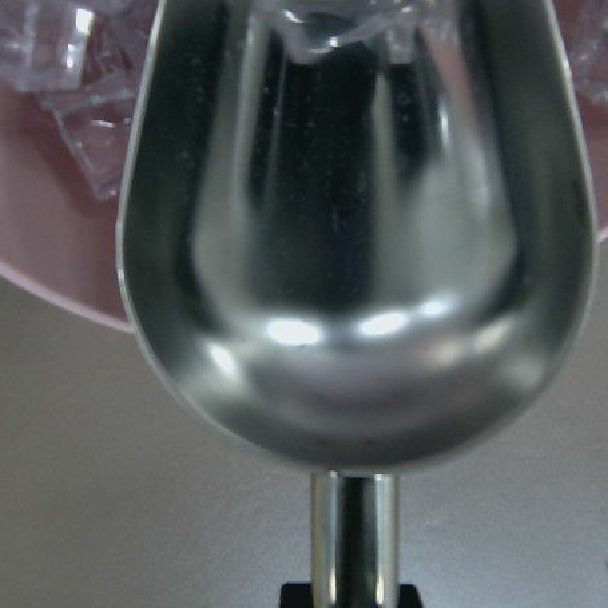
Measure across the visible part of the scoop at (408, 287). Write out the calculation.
Physical span ≈ 9.4 cm
Edges: (122, 287), (589, 287)
Span in the image = 589 - 122 = 467 px
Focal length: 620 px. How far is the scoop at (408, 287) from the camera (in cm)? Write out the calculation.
Distance from the camera = focal length · physical span / span in the image = 620 · 9.4 / 467 = 12.5 cm
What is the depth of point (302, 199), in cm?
13.7
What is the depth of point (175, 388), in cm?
12.4
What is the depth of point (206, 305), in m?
0.128
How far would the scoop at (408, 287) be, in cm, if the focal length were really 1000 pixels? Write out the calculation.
Distance from the camera = focal length · physical span / span in the image = 1000 · 9.4 / 467 = 20.1 cm
